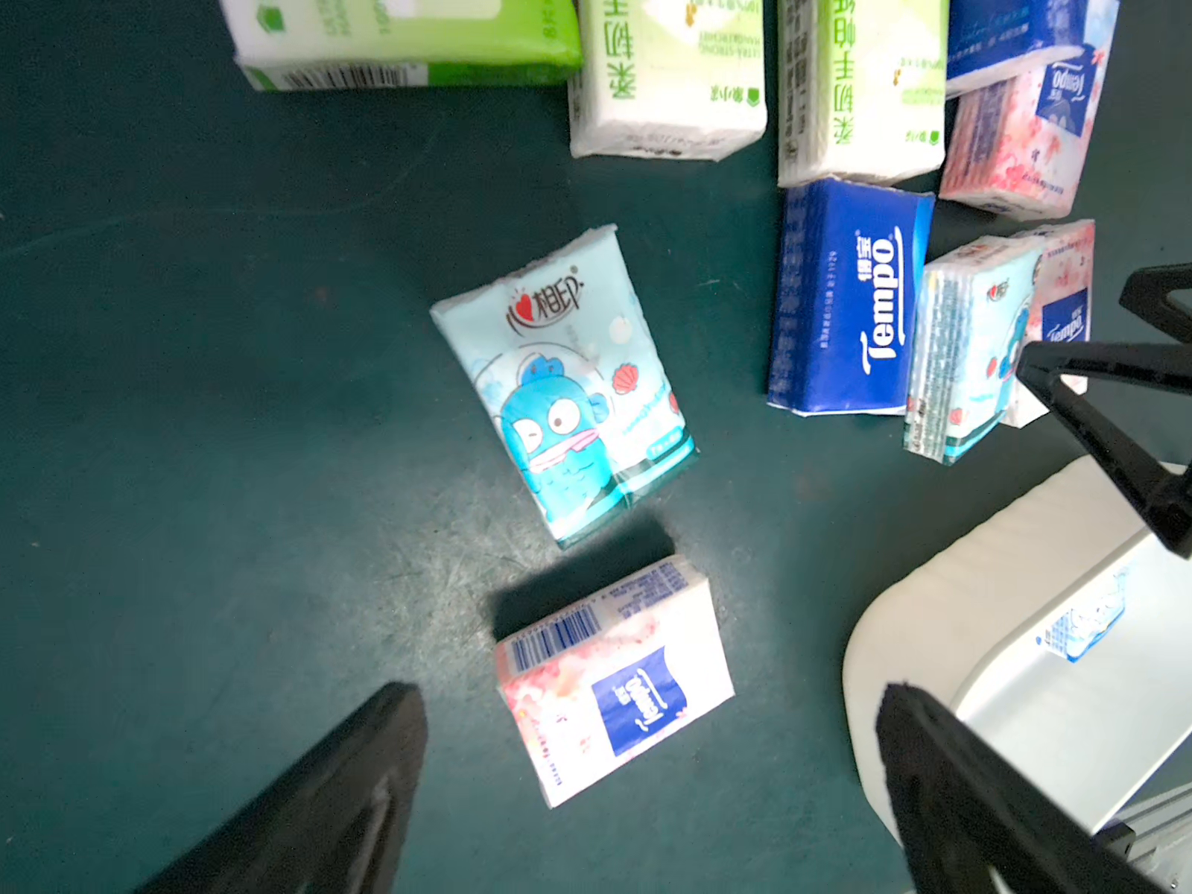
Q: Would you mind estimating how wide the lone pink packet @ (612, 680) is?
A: about 71 mm
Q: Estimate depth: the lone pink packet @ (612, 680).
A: about 161 mm
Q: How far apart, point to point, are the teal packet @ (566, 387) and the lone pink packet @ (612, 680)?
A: about 90 mm
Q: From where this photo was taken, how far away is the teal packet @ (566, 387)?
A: about 134 mm
